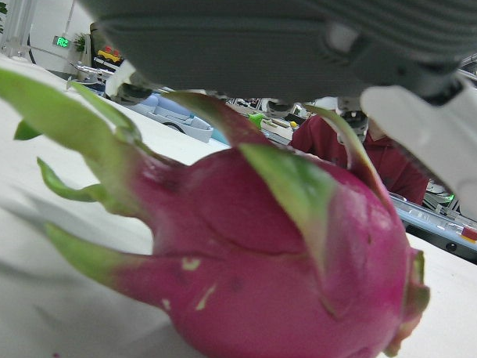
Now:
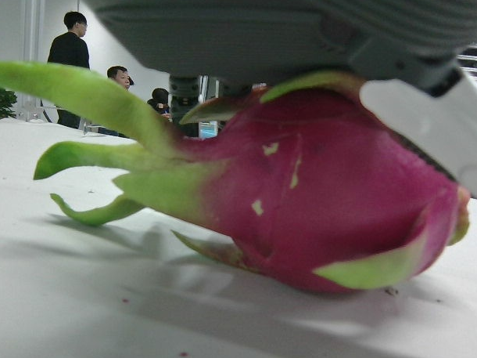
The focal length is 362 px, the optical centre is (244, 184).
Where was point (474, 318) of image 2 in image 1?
out of view
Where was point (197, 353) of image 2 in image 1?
out of view
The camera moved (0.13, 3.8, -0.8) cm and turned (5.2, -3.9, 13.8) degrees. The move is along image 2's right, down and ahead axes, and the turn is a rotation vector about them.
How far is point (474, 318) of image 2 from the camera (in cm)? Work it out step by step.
Same point in image 1: out of view, so can't triangulate
Estimated depth ≈ 18.3 cm
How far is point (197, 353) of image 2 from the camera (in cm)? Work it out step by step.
Same point in image 1: out of view, so can't triangulate
Estimated depth ≈ 12.8 cm
